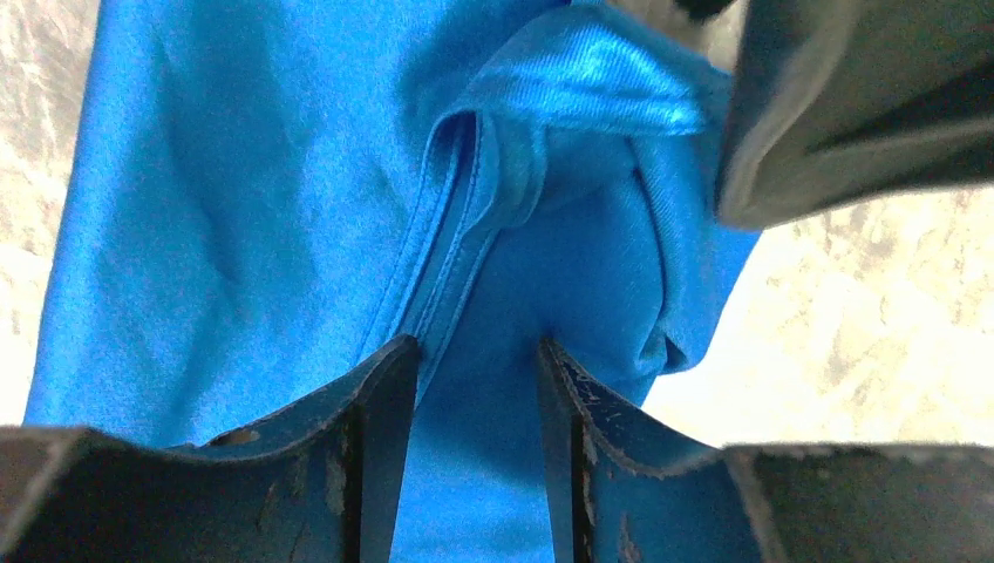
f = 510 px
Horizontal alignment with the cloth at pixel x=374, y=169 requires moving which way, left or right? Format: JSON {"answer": "left"}
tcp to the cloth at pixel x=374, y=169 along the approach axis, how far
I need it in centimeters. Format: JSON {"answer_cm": 3.2}
